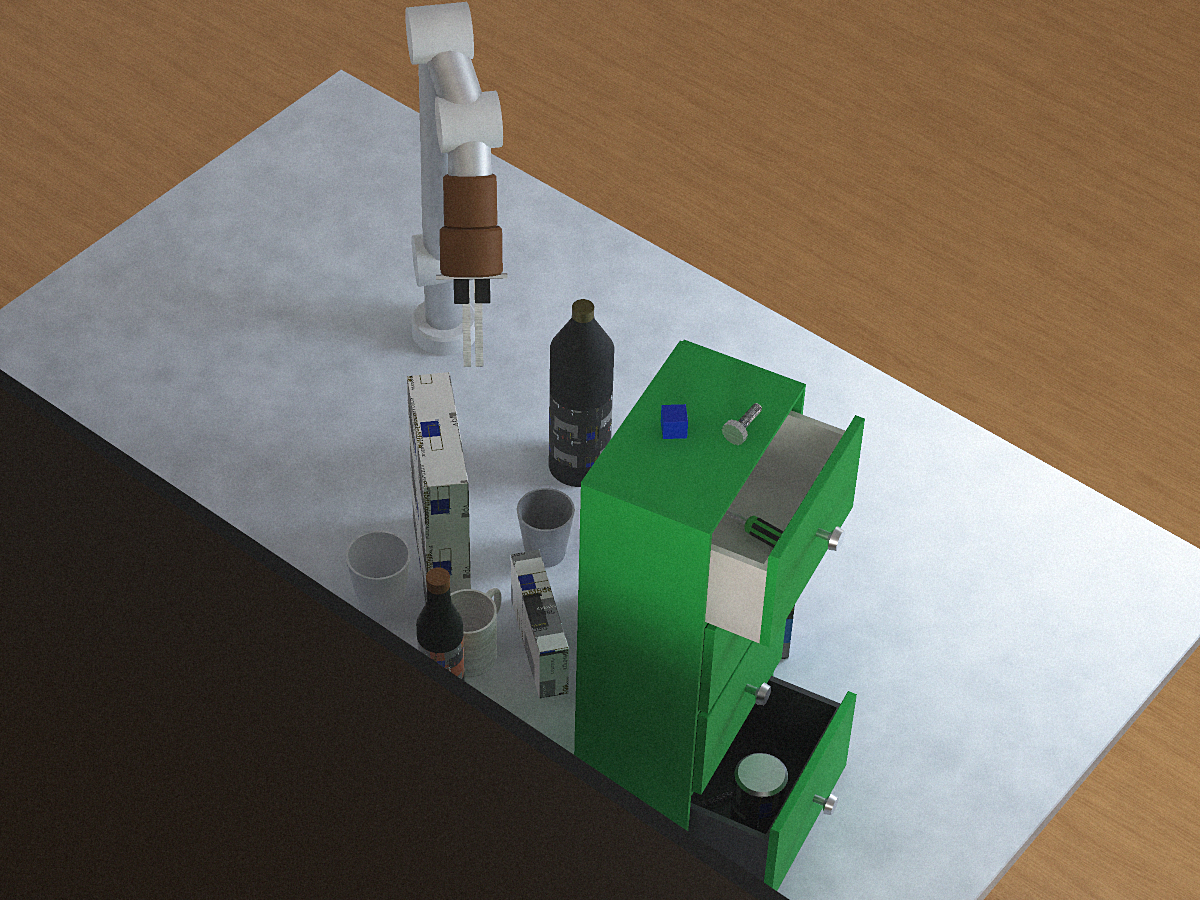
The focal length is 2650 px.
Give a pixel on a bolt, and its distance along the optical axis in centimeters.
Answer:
(738, 428), 290.1 centimeters

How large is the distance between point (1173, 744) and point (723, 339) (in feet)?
3.86

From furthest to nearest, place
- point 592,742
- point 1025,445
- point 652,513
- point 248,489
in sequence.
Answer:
point 1025,445 > point 248,489 > point 592,742 > point 652,513

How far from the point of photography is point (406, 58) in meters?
5.73

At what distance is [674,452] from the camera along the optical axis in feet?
9.55

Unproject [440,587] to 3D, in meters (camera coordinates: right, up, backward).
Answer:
(-0.200, -0.172, -3.317)

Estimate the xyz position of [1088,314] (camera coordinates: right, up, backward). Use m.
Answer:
(0.966, 0.268, -5.233)

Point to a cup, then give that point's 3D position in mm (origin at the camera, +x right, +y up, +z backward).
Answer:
[379, 573], at (-299, -167, -3588)

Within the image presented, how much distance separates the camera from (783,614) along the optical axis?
293.6 cm

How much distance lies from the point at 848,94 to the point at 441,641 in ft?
8.62

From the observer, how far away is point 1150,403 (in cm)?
506.8

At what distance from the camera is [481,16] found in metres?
5.84

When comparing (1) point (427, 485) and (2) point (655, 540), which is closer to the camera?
(2) point (655, 540)

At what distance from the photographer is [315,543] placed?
12.016 feet

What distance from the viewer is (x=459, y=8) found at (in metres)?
3.48

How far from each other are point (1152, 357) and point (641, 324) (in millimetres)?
1556

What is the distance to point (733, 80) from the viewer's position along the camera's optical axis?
5.71 metres

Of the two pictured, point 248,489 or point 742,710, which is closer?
point 742,710

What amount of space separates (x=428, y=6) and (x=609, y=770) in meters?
1.04
